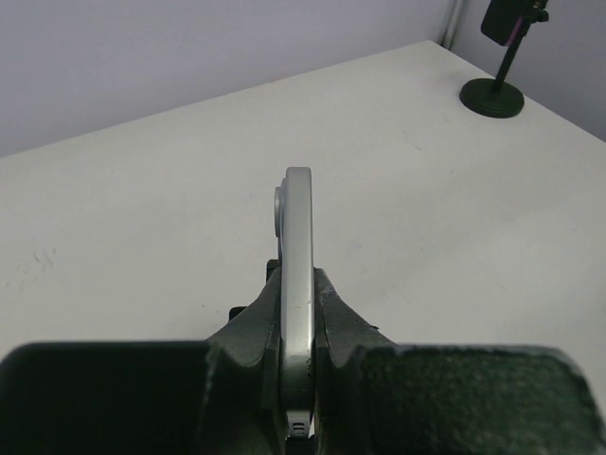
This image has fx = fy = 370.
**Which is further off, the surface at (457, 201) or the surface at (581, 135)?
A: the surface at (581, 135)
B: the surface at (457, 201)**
A: the surface at (581, 135)

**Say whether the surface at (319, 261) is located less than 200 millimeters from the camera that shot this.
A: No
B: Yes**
A: No

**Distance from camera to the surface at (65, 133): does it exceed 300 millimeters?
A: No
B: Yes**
B: Yes

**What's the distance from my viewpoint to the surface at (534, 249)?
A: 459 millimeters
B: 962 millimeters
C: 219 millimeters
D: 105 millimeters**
A: 459 millimeters

